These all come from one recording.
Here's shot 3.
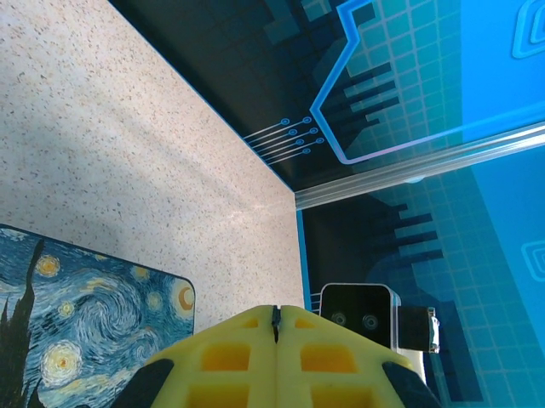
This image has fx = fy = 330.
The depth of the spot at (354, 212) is 33 inches.
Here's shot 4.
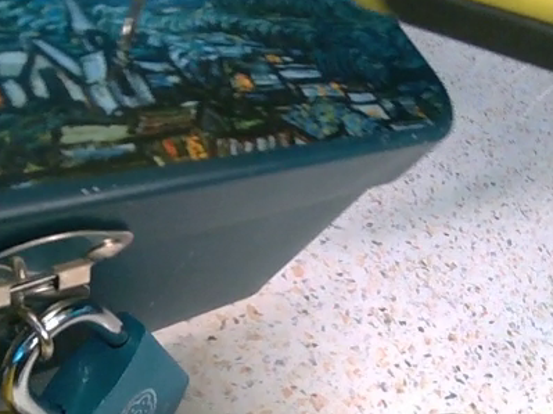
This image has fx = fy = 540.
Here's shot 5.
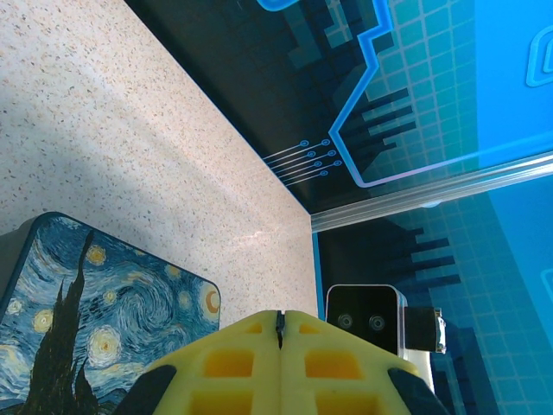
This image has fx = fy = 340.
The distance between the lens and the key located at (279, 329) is 3 inches.
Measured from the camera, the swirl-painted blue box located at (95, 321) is 8 inches away.
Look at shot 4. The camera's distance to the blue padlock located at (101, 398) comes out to 3 inches.
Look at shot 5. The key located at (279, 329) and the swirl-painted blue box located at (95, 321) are 7 inches apart.
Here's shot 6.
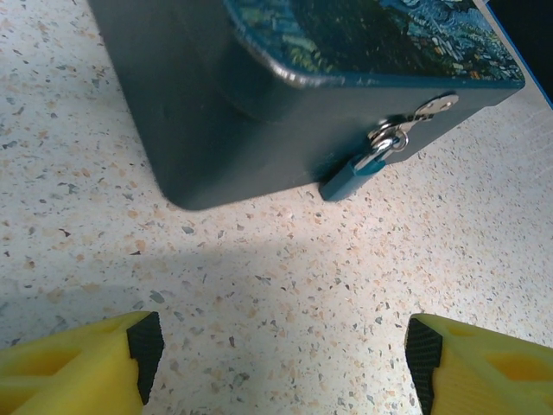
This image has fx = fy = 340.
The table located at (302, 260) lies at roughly 6 inches from the camera.
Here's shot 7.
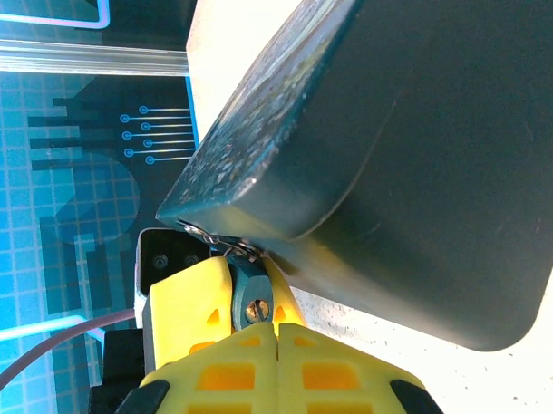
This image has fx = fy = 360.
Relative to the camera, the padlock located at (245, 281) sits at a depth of 4 inches.
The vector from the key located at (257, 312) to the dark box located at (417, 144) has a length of 3 inches.
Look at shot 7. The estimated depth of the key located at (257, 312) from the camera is 5 inches.
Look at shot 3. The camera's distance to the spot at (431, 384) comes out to 24 inches.
